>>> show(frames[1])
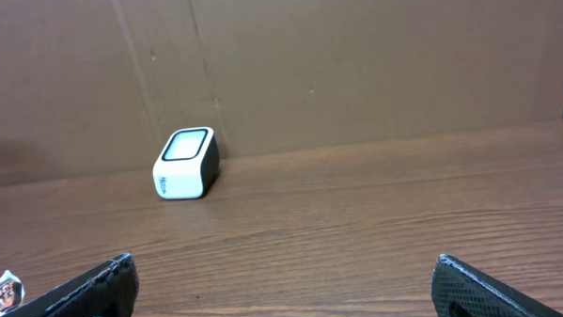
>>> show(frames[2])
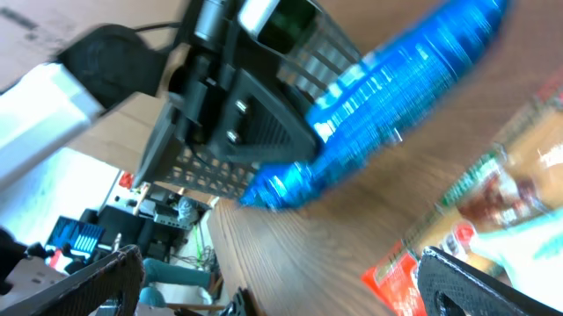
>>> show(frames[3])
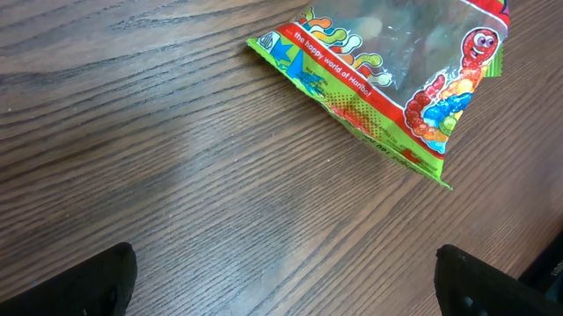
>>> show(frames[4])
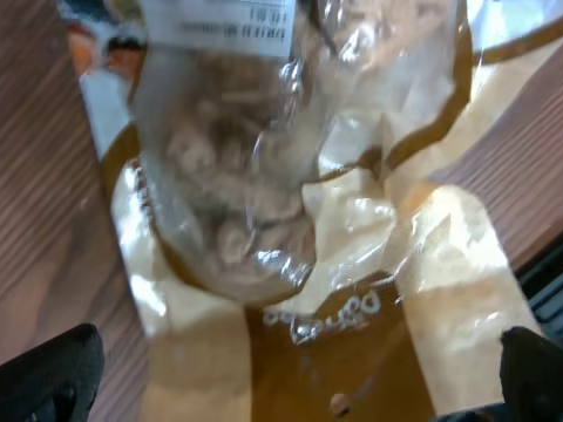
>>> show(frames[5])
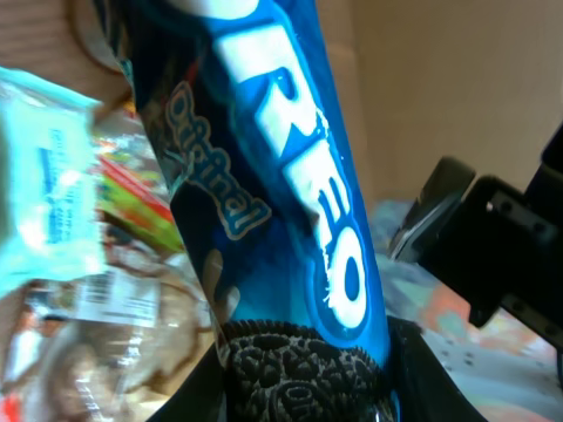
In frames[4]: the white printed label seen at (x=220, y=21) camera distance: 92 mm
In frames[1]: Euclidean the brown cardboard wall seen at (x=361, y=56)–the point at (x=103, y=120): 546 mm
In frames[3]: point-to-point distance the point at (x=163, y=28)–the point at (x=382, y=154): 169 mm
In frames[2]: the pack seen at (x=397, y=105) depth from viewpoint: 140 mm
